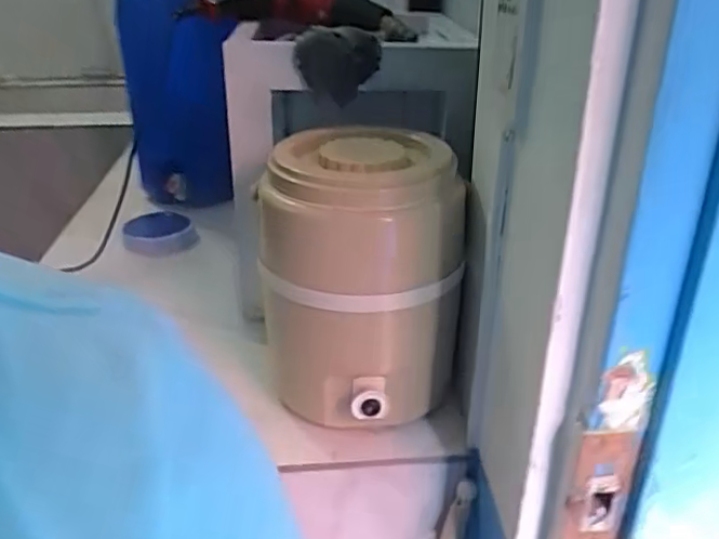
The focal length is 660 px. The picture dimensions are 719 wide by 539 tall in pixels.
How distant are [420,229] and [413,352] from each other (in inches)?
5.24

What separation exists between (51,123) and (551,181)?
1888 millimetres

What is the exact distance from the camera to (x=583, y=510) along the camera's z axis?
50.3 centimetres

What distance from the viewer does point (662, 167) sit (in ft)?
1.256

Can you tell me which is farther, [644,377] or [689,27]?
[644,377]

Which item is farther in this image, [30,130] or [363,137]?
[30,130]

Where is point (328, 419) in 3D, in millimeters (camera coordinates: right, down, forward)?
(-33, 158, 697)

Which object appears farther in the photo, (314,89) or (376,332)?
(314,89)

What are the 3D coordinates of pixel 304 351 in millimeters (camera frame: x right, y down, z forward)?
(-55, 82, 662)

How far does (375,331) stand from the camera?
632 millimetres

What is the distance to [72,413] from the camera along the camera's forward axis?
156mm

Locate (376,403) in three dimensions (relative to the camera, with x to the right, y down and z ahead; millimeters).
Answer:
(17, 132, 650)

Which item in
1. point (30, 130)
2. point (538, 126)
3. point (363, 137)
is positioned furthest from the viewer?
point (30, 130)

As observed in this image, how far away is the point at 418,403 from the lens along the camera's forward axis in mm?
694

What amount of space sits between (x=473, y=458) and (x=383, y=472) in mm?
94

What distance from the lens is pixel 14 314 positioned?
0.163 metres

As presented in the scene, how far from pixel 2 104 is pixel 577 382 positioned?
87.68 inches

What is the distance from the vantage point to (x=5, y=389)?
0.151 metres

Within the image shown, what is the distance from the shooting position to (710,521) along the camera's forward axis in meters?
0.494

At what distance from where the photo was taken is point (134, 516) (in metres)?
0.155

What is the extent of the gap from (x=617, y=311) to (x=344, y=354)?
29.5 cm

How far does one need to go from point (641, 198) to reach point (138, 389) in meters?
0.326

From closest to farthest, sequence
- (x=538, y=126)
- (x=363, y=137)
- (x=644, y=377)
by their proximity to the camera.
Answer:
(x=644, y=377) → (x=538, y=126) → (x=363, y=137)
